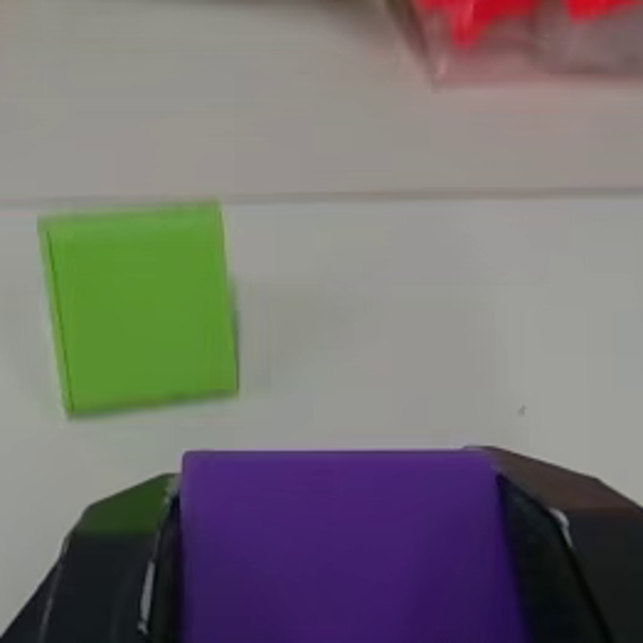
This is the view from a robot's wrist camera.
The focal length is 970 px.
- Measured side to side, is the light green block at 141,299 larger than 0.6 inches?
a) No b) Yes
- b
- Do you think the purple block at 348,629 or the light green block at 141,299 is closer to the camera?
a) the light green block b) the purple block
- b
- how far apart the purple block at 348,629 and the light green block at 141,299
a) 3.6 inches b) 1.4 inches c) 5.7 inches d) 2.2 inches
- a
